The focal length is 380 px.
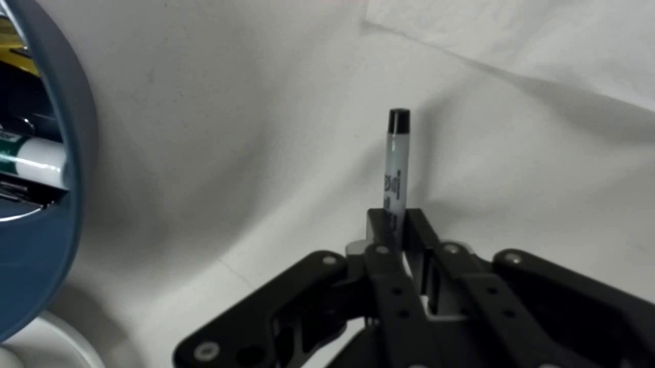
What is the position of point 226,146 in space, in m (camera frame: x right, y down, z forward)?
(-0.048, -0.018, 0.174)

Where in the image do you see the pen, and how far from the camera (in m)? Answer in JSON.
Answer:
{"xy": [397, 158], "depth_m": 0.162}

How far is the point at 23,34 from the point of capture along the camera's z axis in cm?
9.5

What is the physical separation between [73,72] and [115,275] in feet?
0.354

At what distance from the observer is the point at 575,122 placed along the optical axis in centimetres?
17.3

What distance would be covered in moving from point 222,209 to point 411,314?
123 millimetres

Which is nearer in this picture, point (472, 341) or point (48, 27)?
point (472, 341)

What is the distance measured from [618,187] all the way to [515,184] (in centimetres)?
5.2

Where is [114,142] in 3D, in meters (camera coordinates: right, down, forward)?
(-0.098, -0.020, 0.172)

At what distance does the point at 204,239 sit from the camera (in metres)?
0.193

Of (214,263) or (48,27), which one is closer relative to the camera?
(48,27)

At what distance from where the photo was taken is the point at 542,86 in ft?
0.546

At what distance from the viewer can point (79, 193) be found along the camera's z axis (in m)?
0.111

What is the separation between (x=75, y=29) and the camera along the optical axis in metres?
0.153

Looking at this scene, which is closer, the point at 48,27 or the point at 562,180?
the point at 48,27

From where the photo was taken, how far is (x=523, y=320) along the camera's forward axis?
0.283 ft

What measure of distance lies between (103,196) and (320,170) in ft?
0.348

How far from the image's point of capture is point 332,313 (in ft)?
0.400
